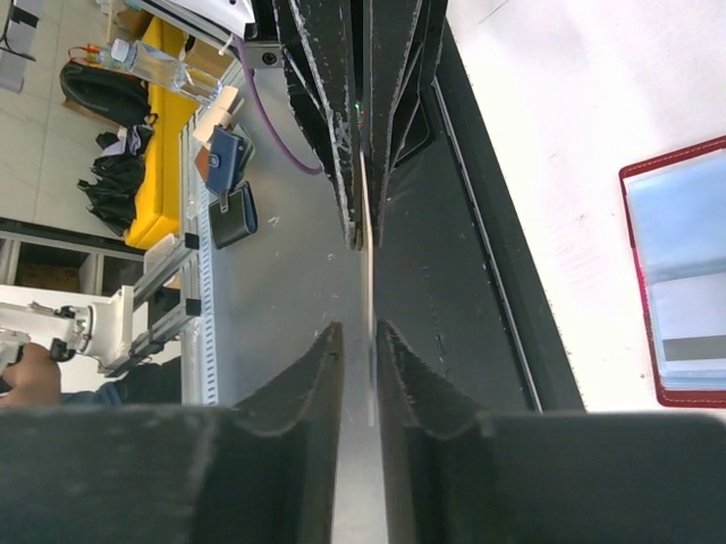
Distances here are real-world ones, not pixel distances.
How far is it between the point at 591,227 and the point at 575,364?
0.321 ft

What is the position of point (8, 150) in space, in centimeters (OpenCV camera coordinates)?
(-180.5, -64.9, 222.4)

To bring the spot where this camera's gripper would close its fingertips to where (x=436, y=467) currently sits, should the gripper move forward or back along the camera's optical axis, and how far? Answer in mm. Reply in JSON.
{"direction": "back", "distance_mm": 103}

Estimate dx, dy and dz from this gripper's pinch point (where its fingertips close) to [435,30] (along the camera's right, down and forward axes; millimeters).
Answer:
(28, -111, 16)

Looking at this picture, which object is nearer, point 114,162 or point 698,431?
point 698,431

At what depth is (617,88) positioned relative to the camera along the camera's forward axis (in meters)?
0.315

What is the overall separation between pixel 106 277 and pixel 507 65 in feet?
8.776

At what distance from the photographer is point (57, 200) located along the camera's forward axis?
2314mm

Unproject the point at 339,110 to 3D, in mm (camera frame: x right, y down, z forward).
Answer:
(-7, -49, 128)

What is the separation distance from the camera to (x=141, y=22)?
8.818ft

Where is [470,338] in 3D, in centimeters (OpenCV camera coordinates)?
(8.7, 5.0, 36.5)

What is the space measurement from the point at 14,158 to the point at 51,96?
1.430ft

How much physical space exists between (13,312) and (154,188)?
5.167 ft

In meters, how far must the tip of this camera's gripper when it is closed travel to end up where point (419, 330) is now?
0.260

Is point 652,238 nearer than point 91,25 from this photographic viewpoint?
Yes

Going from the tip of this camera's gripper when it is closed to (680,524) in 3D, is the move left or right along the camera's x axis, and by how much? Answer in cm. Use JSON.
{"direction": "right", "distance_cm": 2.2}

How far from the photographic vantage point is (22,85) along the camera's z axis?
650 mm

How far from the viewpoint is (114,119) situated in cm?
237.6

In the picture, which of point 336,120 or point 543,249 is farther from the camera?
point 543,249

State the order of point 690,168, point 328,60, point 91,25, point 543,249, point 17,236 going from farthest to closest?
point 91,25 > point 17,236 > point 543,249 > point 690,168 > point 328,60

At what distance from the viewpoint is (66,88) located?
223.7cm

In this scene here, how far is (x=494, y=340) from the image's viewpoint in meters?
0.351

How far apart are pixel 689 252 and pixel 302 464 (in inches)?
11.63

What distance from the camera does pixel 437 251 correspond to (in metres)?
0.403

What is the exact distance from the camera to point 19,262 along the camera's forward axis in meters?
2.357

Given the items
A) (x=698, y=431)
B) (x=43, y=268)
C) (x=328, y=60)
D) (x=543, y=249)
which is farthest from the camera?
(x=43, y=268)

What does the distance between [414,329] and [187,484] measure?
381mm
